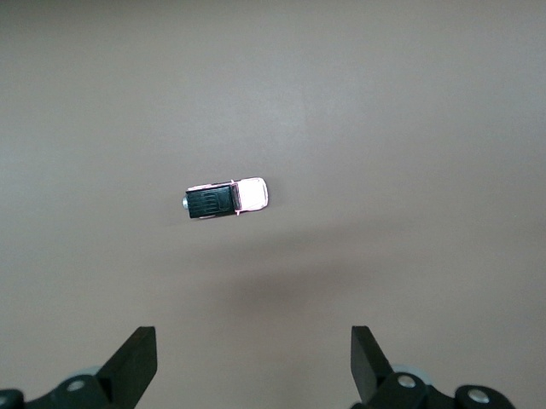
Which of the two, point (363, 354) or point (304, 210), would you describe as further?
point (304, 210)

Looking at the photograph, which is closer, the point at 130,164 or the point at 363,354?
the point at 363,354

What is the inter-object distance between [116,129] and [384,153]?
0.438 meters

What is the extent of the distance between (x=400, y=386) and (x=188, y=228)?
491 mm

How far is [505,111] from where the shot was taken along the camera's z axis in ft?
1.723

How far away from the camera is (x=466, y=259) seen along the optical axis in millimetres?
554

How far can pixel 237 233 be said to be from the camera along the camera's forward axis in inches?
21.88

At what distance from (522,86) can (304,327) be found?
20.82 inches

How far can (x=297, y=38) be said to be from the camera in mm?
516

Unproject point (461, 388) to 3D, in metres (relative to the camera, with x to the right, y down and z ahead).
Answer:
(0.057, 0.055, 0.101)

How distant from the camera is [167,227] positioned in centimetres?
55.6

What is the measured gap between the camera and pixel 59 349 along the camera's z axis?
0.584m

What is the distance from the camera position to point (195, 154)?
54.1cm

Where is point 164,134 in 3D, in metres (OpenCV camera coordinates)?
(-0.182, -0.121, 0.537)

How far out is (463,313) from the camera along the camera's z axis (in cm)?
56.5

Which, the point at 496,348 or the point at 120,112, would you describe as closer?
the point at 120,112

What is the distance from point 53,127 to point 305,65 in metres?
0.424

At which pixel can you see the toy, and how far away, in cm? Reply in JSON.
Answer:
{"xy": [226, 198], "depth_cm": 50.5}
